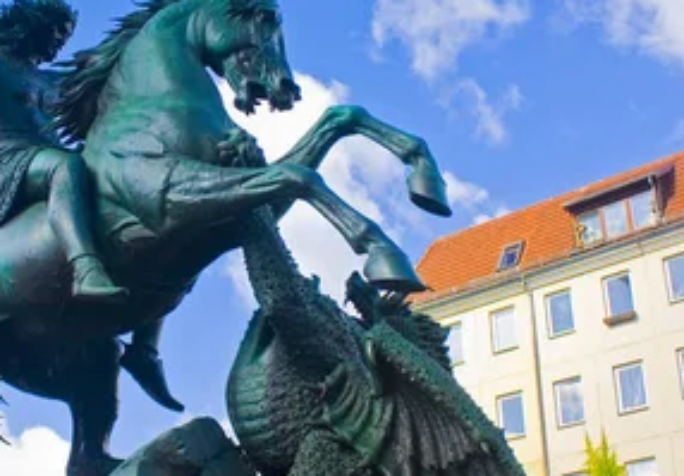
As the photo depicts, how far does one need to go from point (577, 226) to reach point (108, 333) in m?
37.5

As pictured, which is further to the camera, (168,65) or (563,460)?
(563,460)

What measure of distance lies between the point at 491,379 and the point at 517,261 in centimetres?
450

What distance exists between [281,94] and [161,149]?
63 cm

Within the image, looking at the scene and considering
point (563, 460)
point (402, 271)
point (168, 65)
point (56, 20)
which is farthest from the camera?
point (563, 460)

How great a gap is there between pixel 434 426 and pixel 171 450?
46.8 inches

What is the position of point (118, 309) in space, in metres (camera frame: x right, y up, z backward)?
(-1.08, -0.35, -5.80)

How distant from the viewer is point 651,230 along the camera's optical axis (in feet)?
130

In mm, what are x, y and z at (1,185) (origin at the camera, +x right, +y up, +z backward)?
(-1732, 264, -6024)

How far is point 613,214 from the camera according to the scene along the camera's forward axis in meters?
41.8

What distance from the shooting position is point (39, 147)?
235 inches

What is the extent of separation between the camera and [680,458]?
36451 millimetres

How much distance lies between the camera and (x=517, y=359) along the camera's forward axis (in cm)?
4129

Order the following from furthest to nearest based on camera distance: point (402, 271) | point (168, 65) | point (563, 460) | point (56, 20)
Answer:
point (563, 460), point (56, 20), point (168, 65), point (402, 271)

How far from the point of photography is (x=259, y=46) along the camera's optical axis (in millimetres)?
5721

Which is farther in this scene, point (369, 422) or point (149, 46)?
point (149, 46)

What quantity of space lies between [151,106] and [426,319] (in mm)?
1625

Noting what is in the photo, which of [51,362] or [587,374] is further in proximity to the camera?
[587,374]

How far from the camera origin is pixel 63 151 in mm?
5802

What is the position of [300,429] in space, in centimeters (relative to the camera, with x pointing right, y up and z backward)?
(-18, -78, -501)

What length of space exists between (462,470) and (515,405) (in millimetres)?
36821

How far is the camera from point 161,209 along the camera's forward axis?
5279 mm

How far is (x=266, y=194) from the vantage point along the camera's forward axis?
16.3ft
